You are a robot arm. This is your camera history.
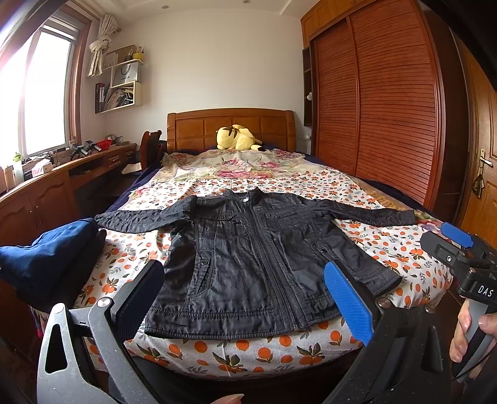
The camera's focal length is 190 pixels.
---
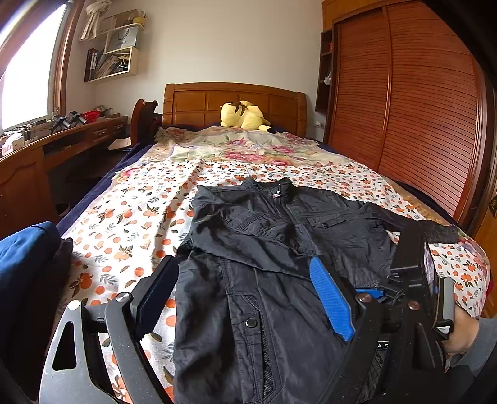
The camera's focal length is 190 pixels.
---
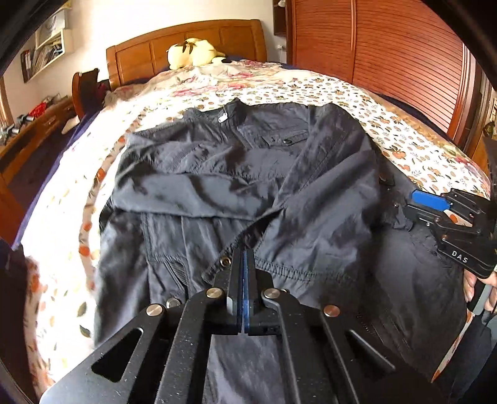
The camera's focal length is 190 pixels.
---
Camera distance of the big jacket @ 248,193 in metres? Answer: 0.24 m
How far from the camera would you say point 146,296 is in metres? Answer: 0.16 m
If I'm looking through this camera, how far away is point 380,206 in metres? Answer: 0.18 m
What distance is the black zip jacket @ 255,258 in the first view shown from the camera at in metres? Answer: 0.43 m
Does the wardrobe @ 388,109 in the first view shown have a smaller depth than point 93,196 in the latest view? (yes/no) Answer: no
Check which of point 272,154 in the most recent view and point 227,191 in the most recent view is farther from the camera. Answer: point 272,154 in the most recent view
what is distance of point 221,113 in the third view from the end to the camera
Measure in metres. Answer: 1.84 m
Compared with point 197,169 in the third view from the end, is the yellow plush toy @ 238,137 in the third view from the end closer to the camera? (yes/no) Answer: no
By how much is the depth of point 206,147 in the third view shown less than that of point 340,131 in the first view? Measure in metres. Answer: 0.98 m
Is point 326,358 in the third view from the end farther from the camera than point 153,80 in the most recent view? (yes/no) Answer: no
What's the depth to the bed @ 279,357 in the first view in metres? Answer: 0.23 m
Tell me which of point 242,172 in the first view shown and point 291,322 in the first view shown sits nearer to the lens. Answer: point 291,322 in the first view shown
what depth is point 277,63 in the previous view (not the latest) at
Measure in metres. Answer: 1.50 m
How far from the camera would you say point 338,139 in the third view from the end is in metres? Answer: 1.34 m
